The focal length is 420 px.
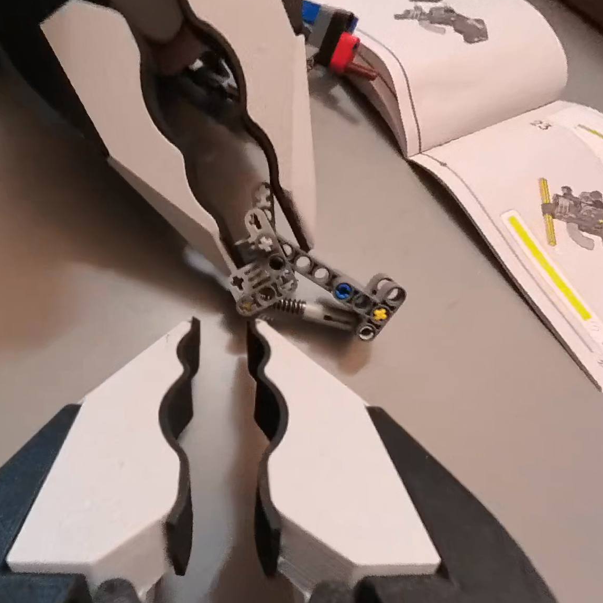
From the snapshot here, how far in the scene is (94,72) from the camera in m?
0.136

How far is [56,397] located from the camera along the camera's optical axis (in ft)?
0.457

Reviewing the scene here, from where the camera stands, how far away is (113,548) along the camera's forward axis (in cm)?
5.5

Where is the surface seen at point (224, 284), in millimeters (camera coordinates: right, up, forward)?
(-34, 5, 179)

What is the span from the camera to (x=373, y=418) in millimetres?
92

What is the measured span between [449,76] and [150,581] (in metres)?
0.253

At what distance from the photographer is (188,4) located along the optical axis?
136 mm

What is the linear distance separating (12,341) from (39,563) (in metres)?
0.121

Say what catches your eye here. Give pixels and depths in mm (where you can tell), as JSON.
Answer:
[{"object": "assembly", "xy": [319, 288]}, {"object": "open instruction booklet", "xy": [537, 239], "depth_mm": 221}]

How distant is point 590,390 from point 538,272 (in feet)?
0.178

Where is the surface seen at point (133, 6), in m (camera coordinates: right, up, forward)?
(-0.062, 0.103, 0.158)

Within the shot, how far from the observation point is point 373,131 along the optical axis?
24.1 cm

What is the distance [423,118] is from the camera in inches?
9.26

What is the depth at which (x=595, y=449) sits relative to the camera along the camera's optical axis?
18.0 cm
